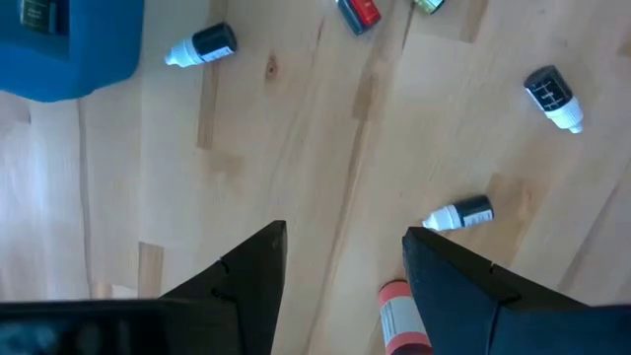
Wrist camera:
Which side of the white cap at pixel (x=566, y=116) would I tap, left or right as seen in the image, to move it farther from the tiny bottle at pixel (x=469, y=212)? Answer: left
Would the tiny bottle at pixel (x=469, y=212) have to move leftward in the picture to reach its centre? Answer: yes
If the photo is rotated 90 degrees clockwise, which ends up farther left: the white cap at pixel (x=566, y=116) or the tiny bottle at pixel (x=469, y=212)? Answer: the tiny bottle
